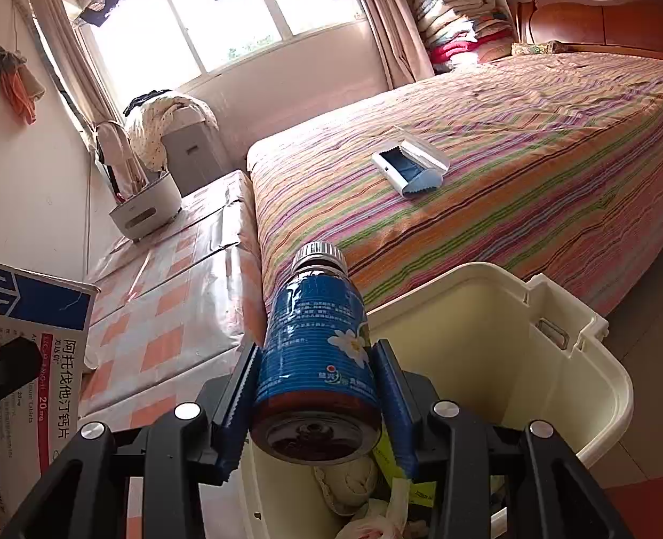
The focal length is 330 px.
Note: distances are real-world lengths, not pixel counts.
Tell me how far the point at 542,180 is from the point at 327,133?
71.5 cm

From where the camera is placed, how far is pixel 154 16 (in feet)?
5.998

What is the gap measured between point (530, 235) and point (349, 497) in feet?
1.160

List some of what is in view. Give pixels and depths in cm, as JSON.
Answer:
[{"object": "cream trash bin", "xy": [578, 357], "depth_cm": 15.3}, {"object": "blue label", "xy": [317, 351], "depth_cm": 10.2}]

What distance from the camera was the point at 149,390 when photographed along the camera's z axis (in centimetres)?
26.3

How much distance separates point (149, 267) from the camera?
0.574 metres

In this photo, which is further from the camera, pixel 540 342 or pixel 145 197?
pixel 145 197

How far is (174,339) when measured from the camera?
32.3 centimetres

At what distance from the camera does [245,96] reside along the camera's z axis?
2399mm

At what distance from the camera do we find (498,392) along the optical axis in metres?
0.254

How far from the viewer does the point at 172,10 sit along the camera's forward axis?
1.852 m

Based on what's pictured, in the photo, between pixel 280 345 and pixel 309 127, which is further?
pixel 309 127

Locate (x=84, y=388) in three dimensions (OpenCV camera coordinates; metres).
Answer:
(-0.307, 0.152, 0.305)

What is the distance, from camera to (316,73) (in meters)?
2.459

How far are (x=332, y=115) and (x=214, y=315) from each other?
120.3 cm

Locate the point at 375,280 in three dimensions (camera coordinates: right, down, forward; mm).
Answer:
(43, 11, 321)

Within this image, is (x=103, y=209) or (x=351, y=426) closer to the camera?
(x=351, y=426)

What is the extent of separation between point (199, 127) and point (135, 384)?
208.6cm
